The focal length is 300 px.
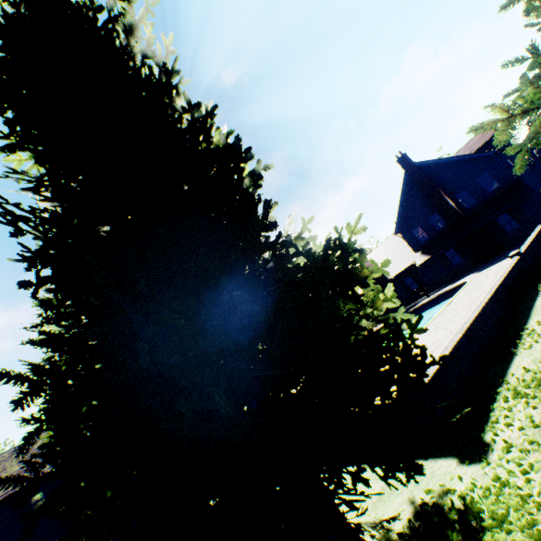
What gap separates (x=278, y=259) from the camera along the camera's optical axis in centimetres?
446

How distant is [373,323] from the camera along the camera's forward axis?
15.5ft

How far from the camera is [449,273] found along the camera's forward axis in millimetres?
27988

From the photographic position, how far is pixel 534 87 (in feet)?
8.22

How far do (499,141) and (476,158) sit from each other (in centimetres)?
2701

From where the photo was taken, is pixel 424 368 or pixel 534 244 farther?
pixel 534 244

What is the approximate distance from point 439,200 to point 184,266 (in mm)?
28627

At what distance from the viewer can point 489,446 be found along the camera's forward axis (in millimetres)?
4555

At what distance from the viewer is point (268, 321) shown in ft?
10.2

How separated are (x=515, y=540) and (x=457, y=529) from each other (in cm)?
78

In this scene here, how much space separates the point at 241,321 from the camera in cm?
372

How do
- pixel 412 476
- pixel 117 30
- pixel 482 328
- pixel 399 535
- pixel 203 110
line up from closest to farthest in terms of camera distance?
pixel 412 476
pixel 399 535
pixel 203 110
pixel 117 30
pixel 482 328

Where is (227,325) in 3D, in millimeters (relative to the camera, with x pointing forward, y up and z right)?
(3326, -618, -488)

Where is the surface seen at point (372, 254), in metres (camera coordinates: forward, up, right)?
(38.49, 2.07, 13.30)

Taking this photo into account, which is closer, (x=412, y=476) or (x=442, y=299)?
(x=412, y=476)

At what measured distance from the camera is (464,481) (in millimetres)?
4238

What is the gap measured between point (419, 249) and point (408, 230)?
216 centimetres

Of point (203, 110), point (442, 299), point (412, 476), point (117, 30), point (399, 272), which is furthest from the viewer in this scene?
point (399, 272)

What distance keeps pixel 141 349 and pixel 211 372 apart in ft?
2.79

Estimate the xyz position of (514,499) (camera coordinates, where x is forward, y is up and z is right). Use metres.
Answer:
(3.44, -2.68, 2.85)

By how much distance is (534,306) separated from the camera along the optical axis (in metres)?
8.63

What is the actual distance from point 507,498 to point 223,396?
3901mm

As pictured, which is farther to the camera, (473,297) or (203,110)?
(473,297)
